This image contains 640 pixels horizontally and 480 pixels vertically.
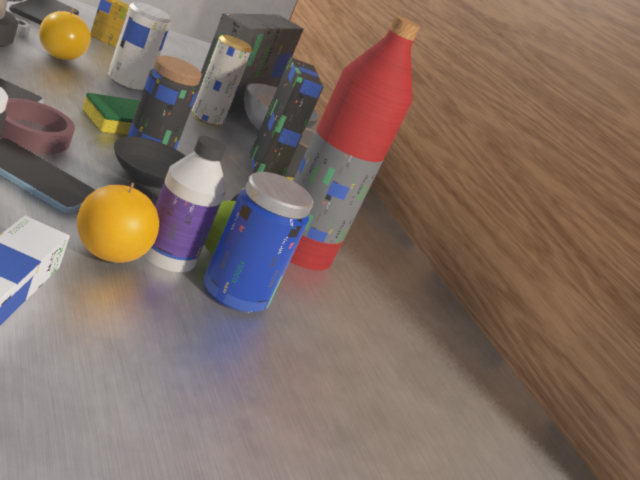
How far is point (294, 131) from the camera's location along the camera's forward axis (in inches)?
45.28

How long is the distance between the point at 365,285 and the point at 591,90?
35.7 centimetres

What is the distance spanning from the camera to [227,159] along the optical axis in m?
1.200

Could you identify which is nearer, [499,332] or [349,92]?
[349,92]

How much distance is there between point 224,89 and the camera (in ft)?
4.147

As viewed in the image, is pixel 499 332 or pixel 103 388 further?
pixel 499 332

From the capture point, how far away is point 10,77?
113.1 cm

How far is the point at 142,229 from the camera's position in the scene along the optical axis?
2.645ft

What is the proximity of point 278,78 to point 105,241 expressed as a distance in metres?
0.751

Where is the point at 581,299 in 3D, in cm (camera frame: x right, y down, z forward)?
(29.5, 6.7, 92.5)

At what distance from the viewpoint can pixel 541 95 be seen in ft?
3.413

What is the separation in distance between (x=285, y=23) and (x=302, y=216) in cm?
70.3

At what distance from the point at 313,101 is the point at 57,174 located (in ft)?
1.218

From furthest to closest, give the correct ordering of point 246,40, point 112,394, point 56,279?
point 246,40
point 56,279
point 112,394

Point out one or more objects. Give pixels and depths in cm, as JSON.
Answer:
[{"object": "can", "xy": [221, 80], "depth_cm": 125.6}, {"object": "jar", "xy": [166, 101], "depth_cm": 105.3}]

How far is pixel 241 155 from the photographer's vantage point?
123.7 centimetres

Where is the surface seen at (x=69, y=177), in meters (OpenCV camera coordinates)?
(-0.285, -0.071, 0.936)

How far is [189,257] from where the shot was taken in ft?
2.854
